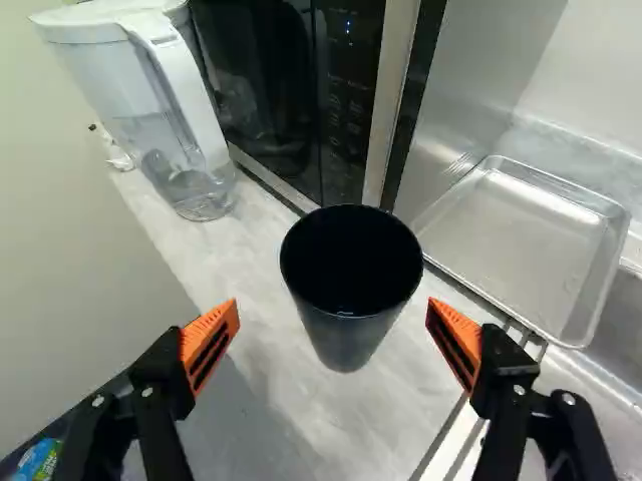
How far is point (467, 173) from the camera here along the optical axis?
0.430m

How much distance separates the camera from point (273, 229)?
0.393m

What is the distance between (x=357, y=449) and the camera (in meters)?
0.222

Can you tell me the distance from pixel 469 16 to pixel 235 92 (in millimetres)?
284

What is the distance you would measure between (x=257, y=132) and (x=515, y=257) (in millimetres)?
415

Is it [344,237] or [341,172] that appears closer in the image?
[344,237]

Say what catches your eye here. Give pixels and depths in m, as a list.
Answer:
- pitcher [166,105]: 0.243 m

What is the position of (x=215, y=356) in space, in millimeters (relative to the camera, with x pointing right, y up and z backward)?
(-71, -66, -149)

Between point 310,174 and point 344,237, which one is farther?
point 310,174

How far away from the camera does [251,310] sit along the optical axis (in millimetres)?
309

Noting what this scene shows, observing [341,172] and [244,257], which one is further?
[244,257]

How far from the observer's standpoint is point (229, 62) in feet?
0.949

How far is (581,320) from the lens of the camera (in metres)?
0.268

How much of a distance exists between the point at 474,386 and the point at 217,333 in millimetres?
147

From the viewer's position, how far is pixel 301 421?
238 millimetres

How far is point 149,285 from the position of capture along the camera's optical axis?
87.9cm

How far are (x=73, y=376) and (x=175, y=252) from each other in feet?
3.156

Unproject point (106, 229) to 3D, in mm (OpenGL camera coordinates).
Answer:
(-633, 60, -674)
